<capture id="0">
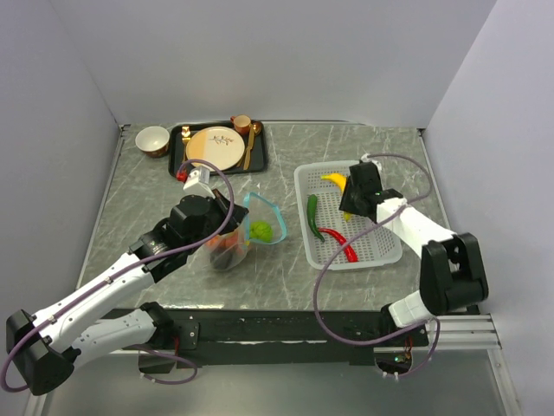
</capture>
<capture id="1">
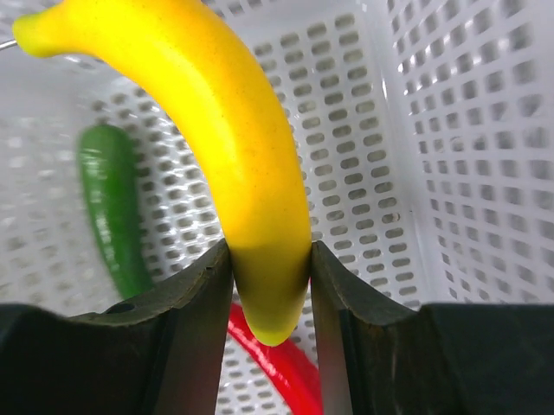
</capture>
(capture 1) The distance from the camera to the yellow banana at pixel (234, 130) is 10.6 centimetres.
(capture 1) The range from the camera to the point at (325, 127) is 19.7 centimetres.
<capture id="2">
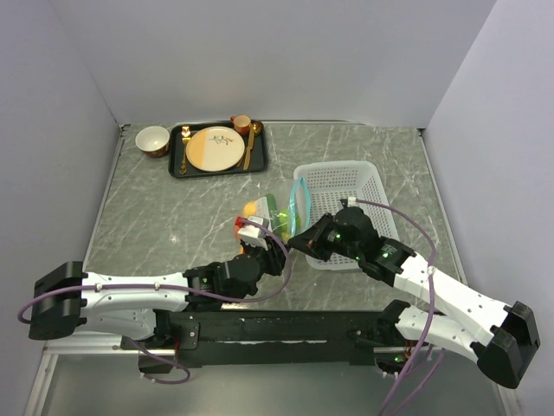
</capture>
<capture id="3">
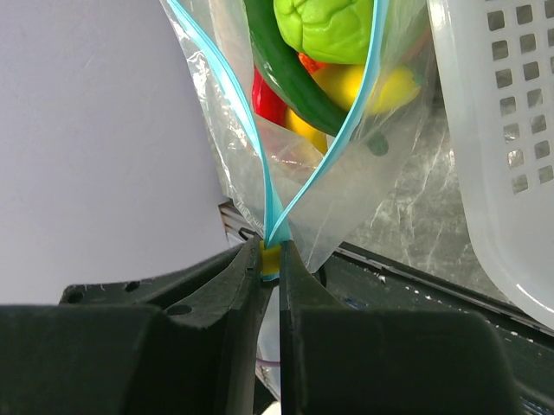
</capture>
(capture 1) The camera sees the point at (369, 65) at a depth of 18.7 centimetres.
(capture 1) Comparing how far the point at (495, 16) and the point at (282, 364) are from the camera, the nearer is the point at (495, 16).
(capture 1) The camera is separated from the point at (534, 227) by 12.1 centimetres.
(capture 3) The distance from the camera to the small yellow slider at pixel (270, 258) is 14.0 centimetres.
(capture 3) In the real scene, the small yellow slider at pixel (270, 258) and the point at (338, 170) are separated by 6.3 centimetres, point to point.
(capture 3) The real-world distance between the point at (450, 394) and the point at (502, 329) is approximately 29.6 centimetres.
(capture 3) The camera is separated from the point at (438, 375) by 3.0 centimetres.
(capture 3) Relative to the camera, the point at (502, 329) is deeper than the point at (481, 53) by 14.2 centimetres.
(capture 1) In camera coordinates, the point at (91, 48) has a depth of 11.4 centimetres.
